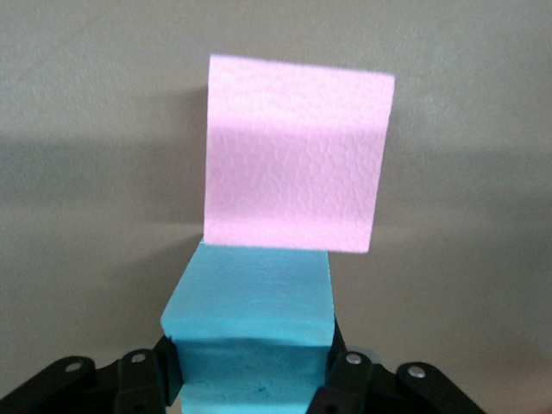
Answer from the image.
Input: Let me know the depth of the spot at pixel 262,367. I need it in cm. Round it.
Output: 13 centimeters.
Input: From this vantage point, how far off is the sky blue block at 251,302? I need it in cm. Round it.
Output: 12 centimeters.
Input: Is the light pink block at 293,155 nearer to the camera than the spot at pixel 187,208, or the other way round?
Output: The light pink block at 293,155.
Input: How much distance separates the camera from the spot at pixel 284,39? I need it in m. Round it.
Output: 0.15 meters.
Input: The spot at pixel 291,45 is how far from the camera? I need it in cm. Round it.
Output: 15 centimeters.
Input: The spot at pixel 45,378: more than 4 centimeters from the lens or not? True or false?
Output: True.
